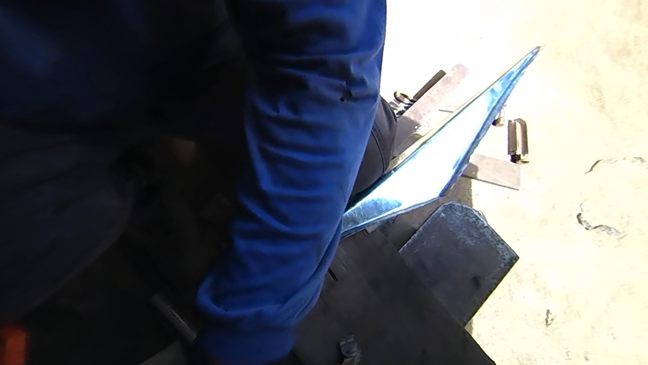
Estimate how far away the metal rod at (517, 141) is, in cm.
72.2
